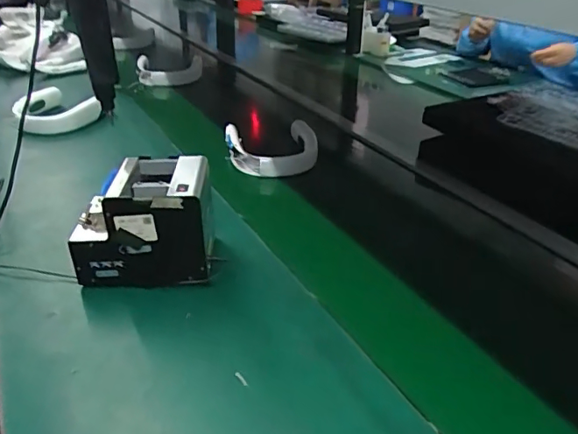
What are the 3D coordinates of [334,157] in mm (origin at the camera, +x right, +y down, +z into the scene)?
(124, -162, 1376)

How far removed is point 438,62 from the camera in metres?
1.965

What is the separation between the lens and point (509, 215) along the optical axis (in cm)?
93.7

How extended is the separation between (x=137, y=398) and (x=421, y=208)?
91.4 cm

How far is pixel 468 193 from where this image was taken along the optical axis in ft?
3.406

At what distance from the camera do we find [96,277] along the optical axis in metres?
0.718

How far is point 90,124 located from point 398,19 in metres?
1.285

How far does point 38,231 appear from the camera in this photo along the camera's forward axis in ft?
2.820

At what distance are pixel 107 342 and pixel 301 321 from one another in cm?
24.7

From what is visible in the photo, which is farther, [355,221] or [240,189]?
[355,221]

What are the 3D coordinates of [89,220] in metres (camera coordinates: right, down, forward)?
(-0.286, 0.006, 0.733)

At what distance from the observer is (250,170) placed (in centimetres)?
107.0

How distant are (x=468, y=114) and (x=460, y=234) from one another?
31.6cm

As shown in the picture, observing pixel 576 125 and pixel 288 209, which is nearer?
pixel 288 209

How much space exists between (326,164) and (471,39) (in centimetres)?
90.4

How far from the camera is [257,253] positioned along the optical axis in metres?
0.821

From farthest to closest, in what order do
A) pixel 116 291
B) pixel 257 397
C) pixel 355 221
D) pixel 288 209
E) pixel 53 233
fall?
pixel 355 221 → pixel 288 209 → pixel 53 233 → pixel 116 291 → pixel 257 397

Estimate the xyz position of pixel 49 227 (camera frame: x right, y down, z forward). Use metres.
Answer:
(-0.410, 0.017, 0.874)

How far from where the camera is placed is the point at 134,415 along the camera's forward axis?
55.5cm

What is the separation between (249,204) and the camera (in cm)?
108.5

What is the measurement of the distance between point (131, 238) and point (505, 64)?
1580 millimetres

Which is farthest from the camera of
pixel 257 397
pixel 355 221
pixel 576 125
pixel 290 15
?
pixel 290 15

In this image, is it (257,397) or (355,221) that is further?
(355,221)
